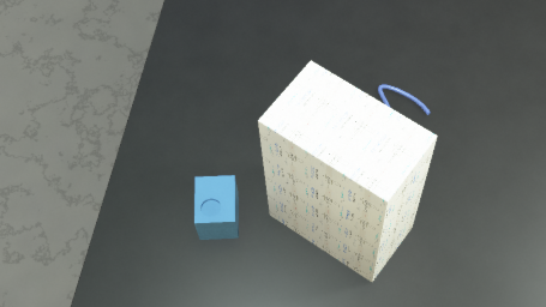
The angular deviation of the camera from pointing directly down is 30°.
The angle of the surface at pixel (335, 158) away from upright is 89°.
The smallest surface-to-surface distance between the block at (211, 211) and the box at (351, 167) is 4 cm.
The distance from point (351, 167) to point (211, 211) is 27 cm.
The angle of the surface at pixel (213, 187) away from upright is 90°.
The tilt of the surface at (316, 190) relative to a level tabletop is 90°.
